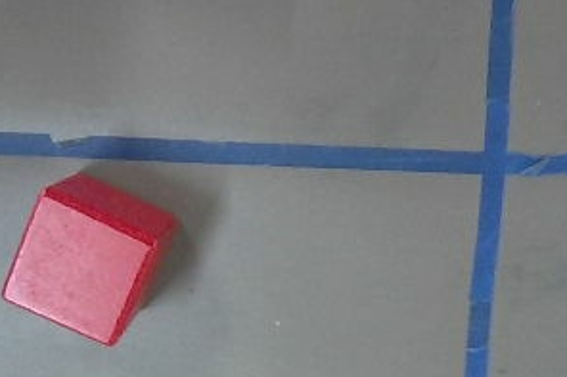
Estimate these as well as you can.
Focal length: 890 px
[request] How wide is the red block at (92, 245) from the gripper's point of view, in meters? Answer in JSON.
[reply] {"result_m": 0.051}
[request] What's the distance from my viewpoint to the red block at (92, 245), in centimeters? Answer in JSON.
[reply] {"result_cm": 34.4}
